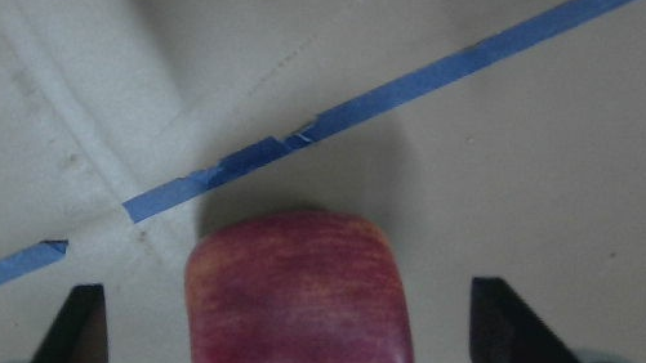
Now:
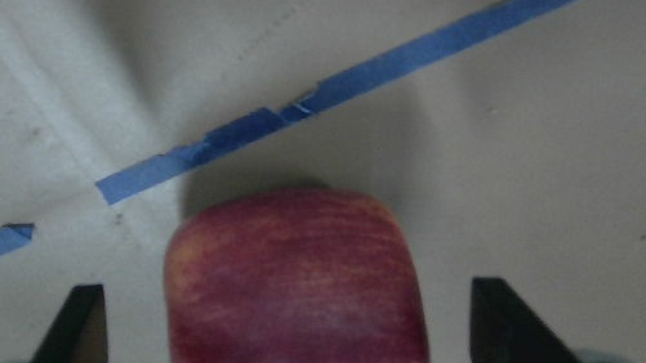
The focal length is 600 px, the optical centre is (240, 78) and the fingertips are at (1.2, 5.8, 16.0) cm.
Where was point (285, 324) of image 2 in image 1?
[289, 328]
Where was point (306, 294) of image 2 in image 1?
[307, 303]
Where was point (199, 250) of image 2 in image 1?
[216, 264]
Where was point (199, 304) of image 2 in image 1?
[216, 311]
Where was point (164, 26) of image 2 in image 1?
[185, 66]
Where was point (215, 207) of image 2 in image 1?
[228, 227]
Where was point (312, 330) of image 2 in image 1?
[313, 334]
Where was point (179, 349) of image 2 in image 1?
[200, 350]
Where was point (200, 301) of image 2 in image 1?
[217, 309]
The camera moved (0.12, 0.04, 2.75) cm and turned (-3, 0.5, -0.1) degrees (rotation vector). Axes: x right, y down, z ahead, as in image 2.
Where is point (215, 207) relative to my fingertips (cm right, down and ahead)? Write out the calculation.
In image 1: (228, 227)
Lens distortion: small, but the parallax is too slight for a reliable depth
Depth by eye: about 17.8 cm
Right of the camera = (x - centre x) * depth / focal length = (215 - 240) * 17.8 / 600 = -0.7 cm
Down from the camera = (y - centre y) * depth / focal length = (207 - 78) * 17.8 / 600 = 3.8 cm
From the fingertips = (right, down, depth) - fingertips = (-0.7, 3.8, 17.8) - (1.2, 5.8, 16.0) = (-1.9, -2.0, 1.8) cm
Between the fingers? no
